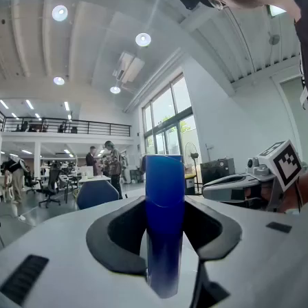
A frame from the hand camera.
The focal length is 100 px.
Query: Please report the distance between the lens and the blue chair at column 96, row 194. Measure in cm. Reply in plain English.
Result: The camera is separated from the blue chair at column 96, row 194 by 105.8 cm.
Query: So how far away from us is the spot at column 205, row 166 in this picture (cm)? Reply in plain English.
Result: The spot at column 205, row 166 lies at roughly 199.9 cm from the camera.
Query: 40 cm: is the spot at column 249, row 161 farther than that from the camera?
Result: No.
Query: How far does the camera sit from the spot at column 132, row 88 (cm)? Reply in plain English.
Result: The spot at column 132, row 88 sits 521.1 cm from the camera.
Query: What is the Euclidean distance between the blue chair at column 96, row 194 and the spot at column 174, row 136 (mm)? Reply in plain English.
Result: The direct distance between the blue chair at column 96, row 194 and the spot at column 174, row 136 works out to 3671 mm.
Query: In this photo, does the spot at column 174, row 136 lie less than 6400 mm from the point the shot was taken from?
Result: Yes.
